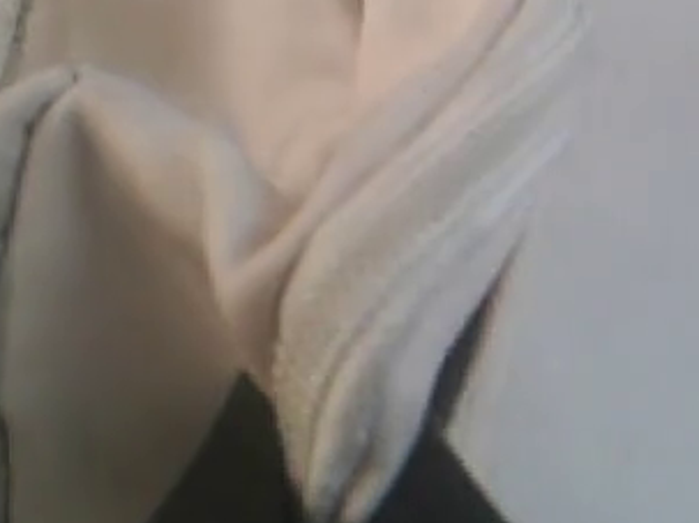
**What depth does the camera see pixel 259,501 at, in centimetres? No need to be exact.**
Close to 9 cm.

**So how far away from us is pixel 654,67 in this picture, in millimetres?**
Its depth is about 258 mm.

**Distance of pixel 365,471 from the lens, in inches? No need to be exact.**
Estimated at 4 in.

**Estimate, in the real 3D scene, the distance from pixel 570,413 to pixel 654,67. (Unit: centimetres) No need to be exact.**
Approximately 8 cm.

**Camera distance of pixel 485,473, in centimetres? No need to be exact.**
It's 25 cm away.

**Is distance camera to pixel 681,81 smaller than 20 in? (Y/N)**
Y.

